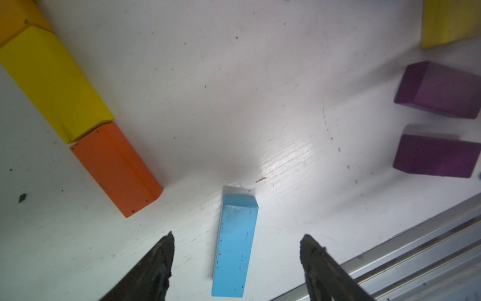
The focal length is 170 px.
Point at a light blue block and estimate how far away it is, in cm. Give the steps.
Location: (235, 244)
Edge pixels: (217, 240), (252, 244)
Span in the image = sqrt((252 - 217)^2 + (244 - 240)^2) = 35 px
Real span ≈ 2.9 cm
Distance from the camera = focal length * real span / span in the image = 170 * 2.9 / 35 = 14.1 cm
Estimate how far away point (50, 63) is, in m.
0.102
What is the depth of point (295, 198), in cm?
15.0
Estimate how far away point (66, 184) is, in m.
0.134
